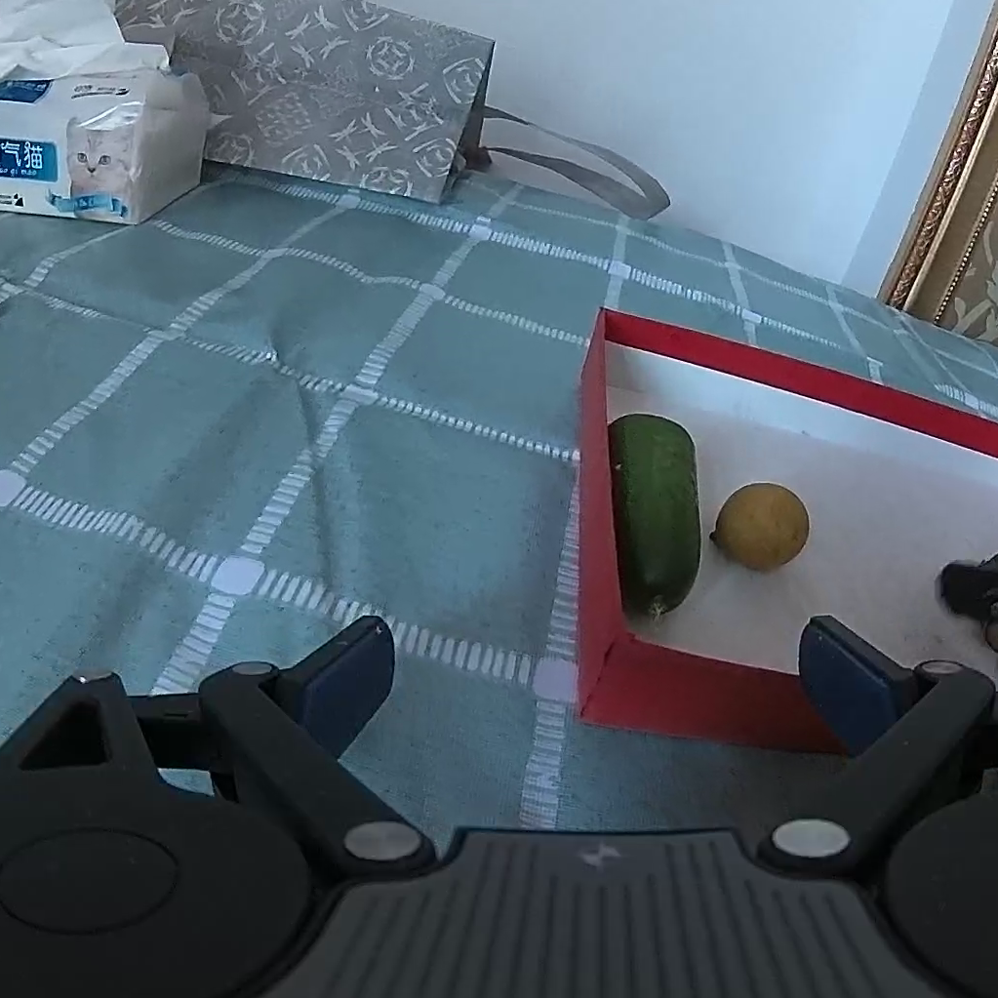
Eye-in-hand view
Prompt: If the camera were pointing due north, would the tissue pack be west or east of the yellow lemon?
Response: west

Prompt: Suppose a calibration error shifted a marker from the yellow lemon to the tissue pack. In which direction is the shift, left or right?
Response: left

